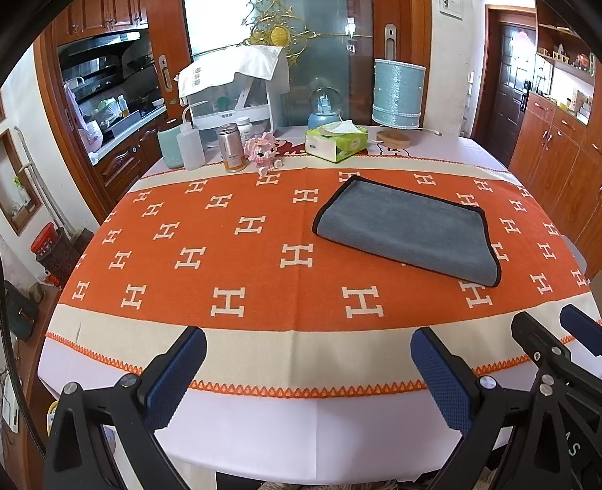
Distance of the green tissue box at pixel x=337, y=141 relative to the spot at x=182, y=252? In cm, please. A rough figure will do. Answer "missing" if you can't see it. -> 39
Could you check if the covered white rack is closer to the camera than 80 cm? (Y/N)
Answer "missing" if you can't see it. -> Y
Locate a snow globe with one point. Answer "missing" if you can't see it. -> x=325, y=110
I'm checking: the spot at x=266, y=93 further than 110 cm from the camera? (Y/N) -> N
